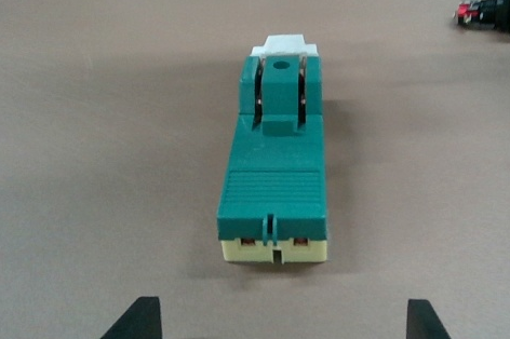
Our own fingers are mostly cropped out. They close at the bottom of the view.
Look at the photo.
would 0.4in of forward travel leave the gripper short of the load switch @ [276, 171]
Yes.
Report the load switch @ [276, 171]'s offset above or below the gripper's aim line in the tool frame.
Up: 2.3in.
